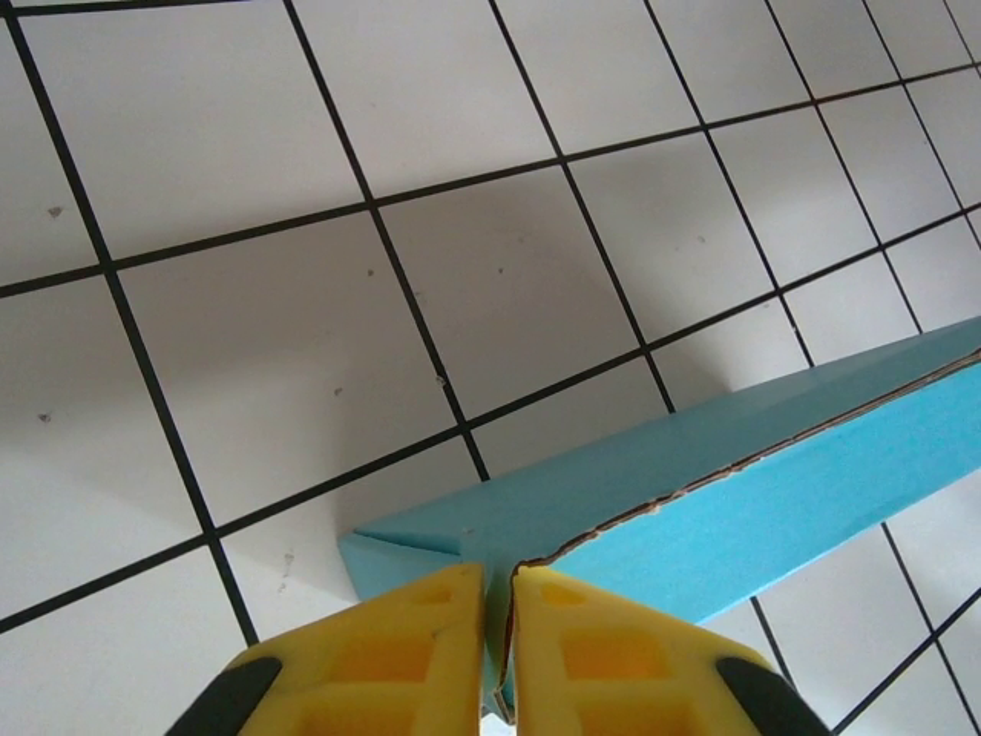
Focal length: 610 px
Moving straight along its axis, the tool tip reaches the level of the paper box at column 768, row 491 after 3.4 cm.
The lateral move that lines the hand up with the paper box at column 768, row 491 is 5.7 cm right.
